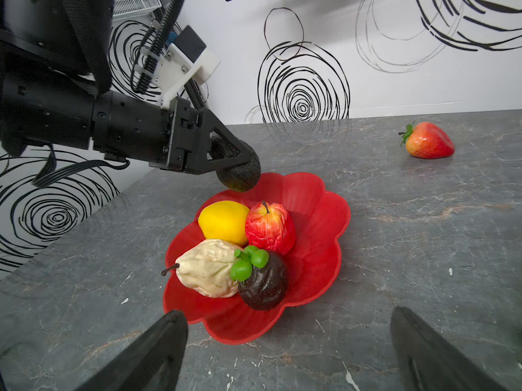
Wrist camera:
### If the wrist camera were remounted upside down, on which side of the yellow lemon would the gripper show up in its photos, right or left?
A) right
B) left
B

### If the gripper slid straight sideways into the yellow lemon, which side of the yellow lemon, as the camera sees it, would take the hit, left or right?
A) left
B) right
B

